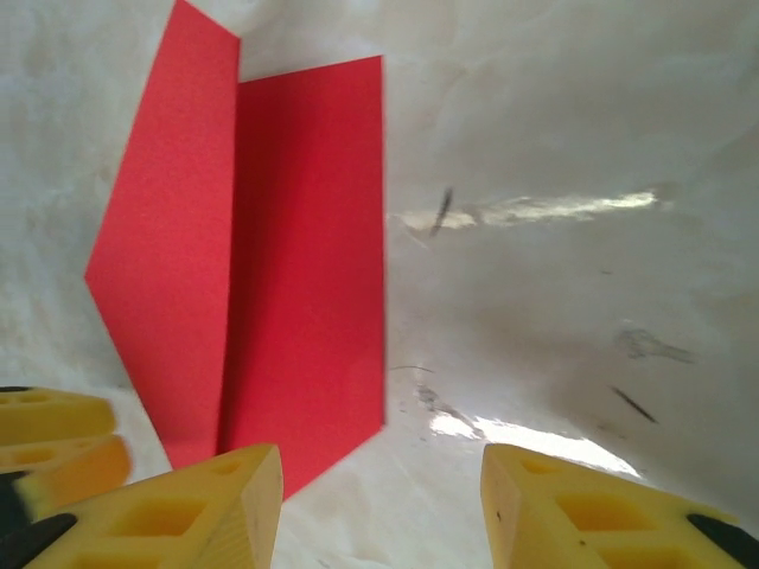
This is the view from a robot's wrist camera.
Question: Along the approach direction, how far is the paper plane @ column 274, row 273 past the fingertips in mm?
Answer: 69 mm

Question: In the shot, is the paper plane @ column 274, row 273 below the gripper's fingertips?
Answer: no

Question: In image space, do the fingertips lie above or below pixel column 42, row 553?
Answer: above

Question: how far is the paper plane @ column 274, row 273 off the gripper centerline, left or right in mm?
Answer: 34 mm to the left

